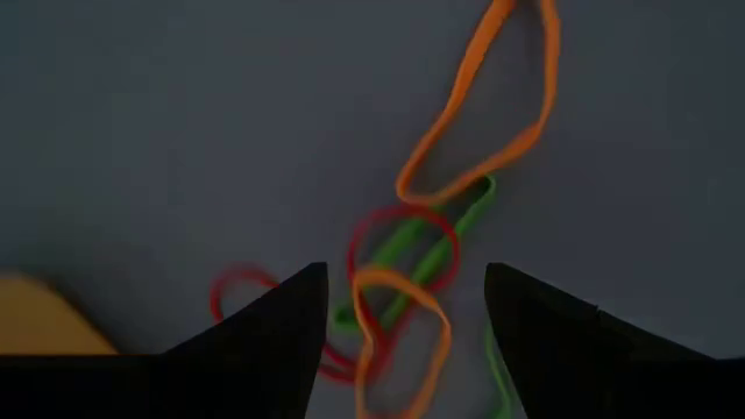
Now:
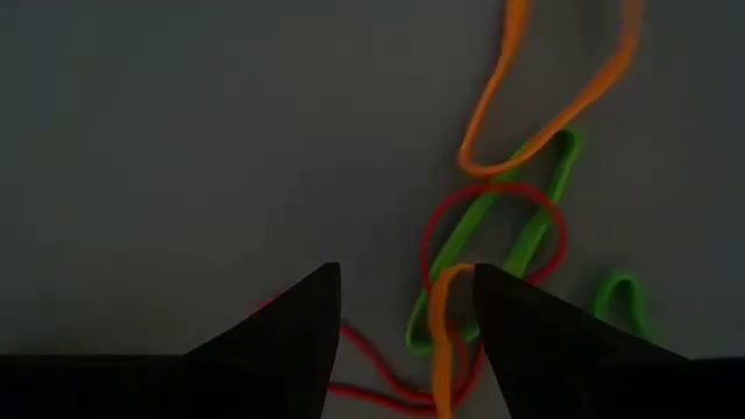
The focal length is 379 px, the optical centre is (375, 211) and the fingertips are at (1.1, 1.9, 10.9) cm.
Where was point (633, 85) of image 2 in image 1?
[546, 151]
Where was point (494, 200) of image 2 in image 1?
[417, 227]
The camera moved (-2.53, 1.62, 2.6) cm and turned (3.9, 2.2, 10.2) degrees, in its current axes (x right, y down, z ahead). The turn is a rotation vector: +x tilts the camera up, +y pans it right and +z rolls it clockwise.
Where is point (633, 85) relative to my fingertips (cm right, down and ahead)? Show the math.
Match in image 1: (546, 151)
Lens distortion: small
Corrected for the turn = (546, 151) rotated by (-3.9, -2.2, -10.2) degrees = (516, 151)
Disparity in x = 516 - 633 = -117 px
Pixels from centre = 516 - 375 = 141 px
Depth = (focal length * move right - pixels from centre * move ahead) / disparity = (379 * (-2.53) - 141 * 2.6) / (-117) = (-958.87 - 366.6) / (-117) = -1325.47 / (-117) = 11.3 cm
Right of the camera = (x - centre x) * depth / focal length = (633 - 375) * 11.3 / 379 = 7.7 cm
Down from the camera = (y - centre y) * depth / focal length = (85 - 211) * 11.3 / 379 = -3.8 cm
From the fingertips = (right, down, depth) - fingertips = (7.7, -3.8, 11.3) - (1.1, 1.9, 10.9) = (6.6, -5.7, 0.4) cm
Between the fingers? no
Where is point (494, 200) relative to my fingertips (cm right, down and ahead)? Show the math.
Match in image 1: (417, 227)
Lens distortion: small
Corrected for the turn = (417, 227) rotated by (-3.9, -2.2, -10.2) degrees = (407, 246)
Disparity in x = 407 - 494 = -87 px
Pixels from centre = 407 - 375 = 32 px
Depth = (focal length * move right - pixels from centre * move ahead) / disparity = (379 * (-2.53) - 32 * 2.6) / (-87) = (-958.87 - 83.2) / (-87) = -1042.07 / (-87) = 12.0 cm
Right of the camera = (x - centre x) * depth / focal length = (494 - 375) * 12.0 / 379 = 3.8 cm
Down from the camera = (y - centre y) * depth / focal length = (200 - 211) * 12.0 / 379 = -0.3 cm
From the fingertips = (right, down, depth) - fingertips = (3.8, -0.3, 12.0) - (1.1, 1.9, 10.9) = (2.7, -2.2, 1.1) cm
Between the fingers? no
